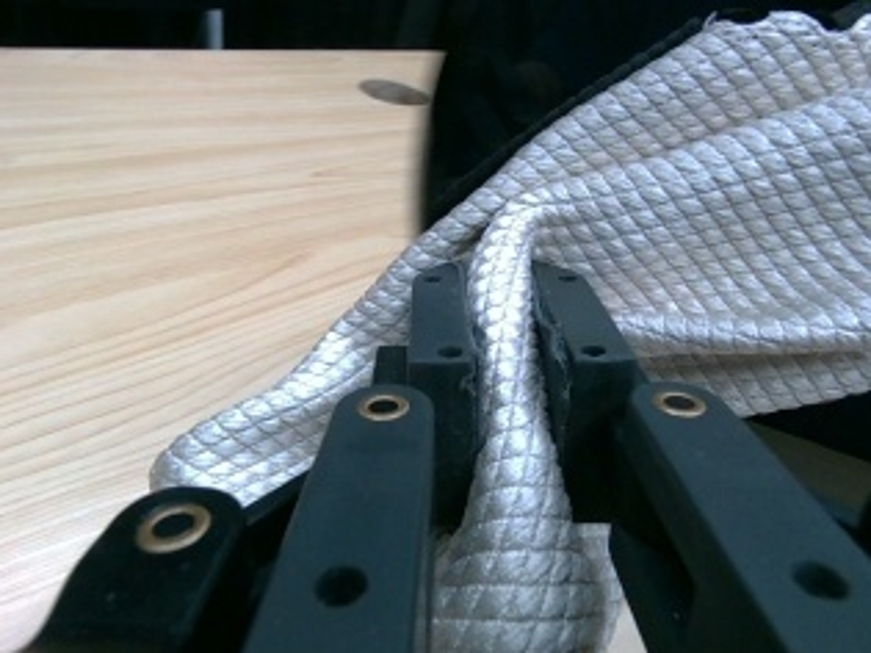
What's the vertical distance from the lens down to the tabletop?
14.7 cm
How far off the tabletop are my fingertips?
8.5 cm
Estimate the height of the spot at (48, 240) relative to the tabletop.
0.0 cm
